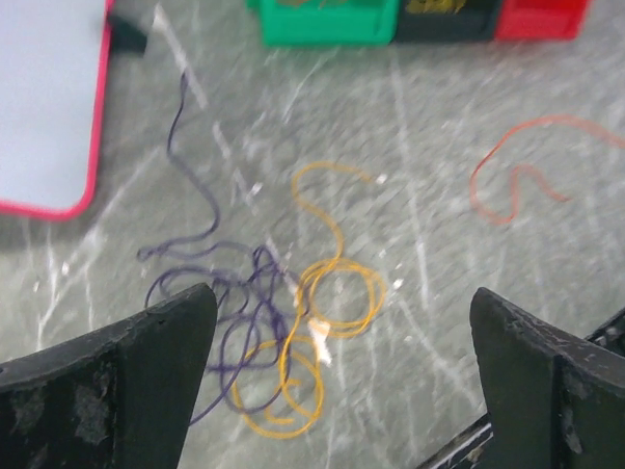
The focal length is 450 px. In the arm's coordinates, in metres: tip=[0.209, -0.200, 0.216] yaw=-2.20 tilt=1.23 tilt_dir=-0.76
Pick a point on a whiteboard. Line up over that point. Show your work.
Whiteboard: at (14, 38)
Going straight down, the gripper lands at: (254, 342)
Offset right in the image ~ -0.171 m
Offset up in the image ~ 0.169 m
Image right, in the arm's axes = (cos(yaw), sin(yaw)) = (cos(-2.20), sin(-2.20)) = (-0.589, -0.808)
Image up, in the arm's axes = (-sin(yaw), cos(yaw)) = (0.808, -0.589)
Move = offset right * image right + offset up * image up = -0.171 * (-0.589, -0.808) + 0.169 * (0.808, -0.589) = (0.237, 0.039) m
New position = tip + move = (0.209, -0.200) + (0.237, 0.039) = (0.446, -0.161) m
Distance to move = sqrt(0.237**2 + 0.039**2) = 0.240 m
Lined up before moving (within 0.02 m)? 0.240 >= 0.02, so no
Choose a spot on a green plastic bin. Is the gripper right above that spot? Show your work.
Green plastic bin: at (323, 22)
Going straight down, the gripper lands at: (254, 342)
Offset right in the image ~ 0.027 m
Offset up in the image ~ 0.259 m
Image right, in the arm's axes = (cos(yaw), sin(yaw)) = (cos(-2.20), sin(-2.20)) = (-0.589, -0.808)
Image up, in the arm's axes = (-sin(yaw), cos(yaw)) = (0.808, -0.589)
Move = offset right * image right + offset up * image up = 0.027 * (-0.589, -0.808) + 0.259 * (0.808, -0.589) = (0.193, -0.174) m
New position = tip + move = (0.209, -0.200) + (0.193, -0.174) = (0.402, -0.374) m
Distance to move = sqrt(0.193**2 + (-0.174)**2) = 0.260 m
Lined up (within 0.02 m)? 0.260 >= 0.02, so no
